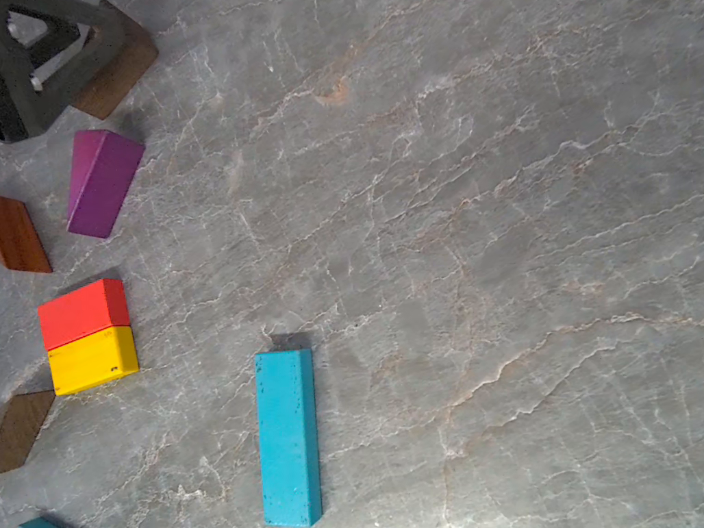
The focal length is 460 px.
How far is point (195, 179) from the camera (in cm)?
29.1
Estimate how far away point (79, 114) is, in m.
0.319
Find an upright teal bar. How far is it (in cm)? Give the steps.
Location: (287, 439)
Edges: (259, 440), (318, 437)
Apparent size = √((318 - 259)² + (440 - 437)²) = 59 px
Real size ≈ 3.4 cm
Depth = focal length · real size / apparent size = 460 · 3.4 / 59 = 26.5 cm
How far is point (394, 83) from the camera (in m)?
0.255
